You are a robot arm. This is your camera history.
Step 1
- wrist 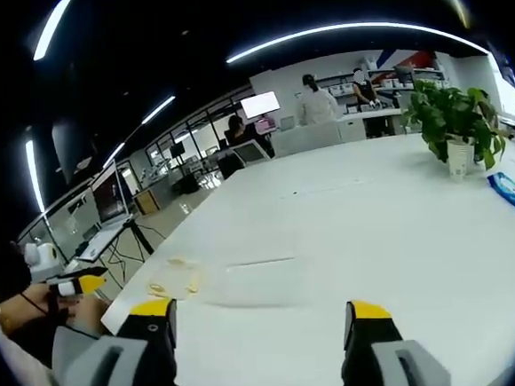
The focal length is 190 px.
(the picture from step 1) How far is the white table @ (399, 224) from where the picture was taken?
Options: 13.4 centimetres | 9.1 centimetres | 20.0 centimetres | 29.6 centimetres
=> 29.6 centimetres
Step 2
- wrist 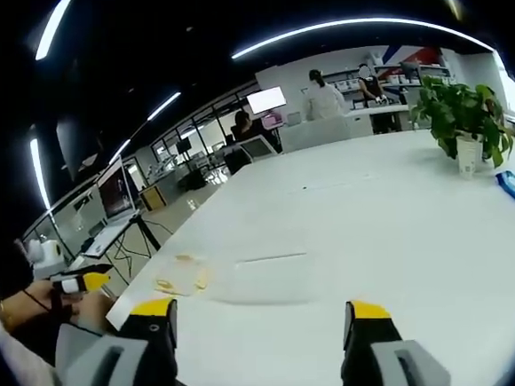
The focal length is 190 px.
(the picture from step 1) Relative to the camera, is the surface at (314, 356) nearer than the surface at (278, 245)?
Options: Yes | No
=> Yes
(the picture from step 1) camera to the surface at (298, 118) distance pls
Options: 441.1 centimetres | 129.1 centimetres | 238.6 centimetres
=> 238.6 centimetres
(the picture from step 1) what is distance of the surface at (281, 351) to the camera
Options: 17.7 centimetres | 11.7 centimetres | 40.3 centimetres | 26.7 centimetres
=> 17.7 centimetres
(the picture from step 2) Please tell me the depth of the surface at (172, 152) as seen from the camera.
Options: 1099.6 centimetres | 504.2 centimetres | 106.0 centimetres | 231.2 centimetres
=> 504.2 centimetres
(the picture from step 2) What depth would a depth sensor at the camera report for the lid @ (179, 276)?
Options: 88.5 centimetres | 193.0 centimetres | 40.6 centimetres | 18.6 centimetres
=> 40.6 centimetres
